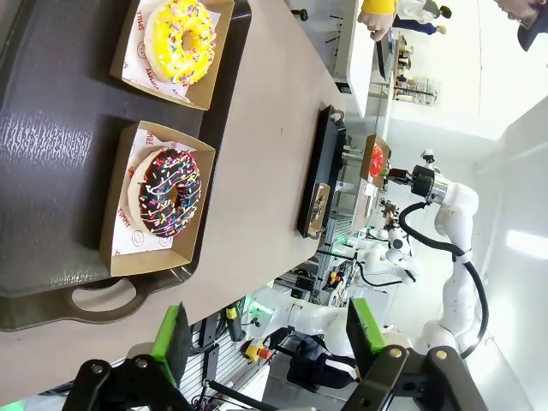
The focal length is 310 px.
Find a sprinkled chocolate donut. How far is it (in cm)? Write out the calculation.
Location: (165, 192)
Edge pixels: (153, 234), (174, 149)
Span in the image = √((174 − 153)² + (234 − 149)²) = 88 px
Actual span ≈ 8.8 cm
Depth = focal length × actual span / span in the image = 310 × 8.8 / 88 = 31.0 cm
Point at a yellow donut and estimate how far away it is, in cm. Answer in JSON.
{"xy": [181, 30], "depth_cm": 25.7}
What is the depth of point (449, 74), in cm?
385.8
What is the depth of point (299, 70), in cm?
62.8
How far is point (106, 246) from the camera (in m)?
0.259
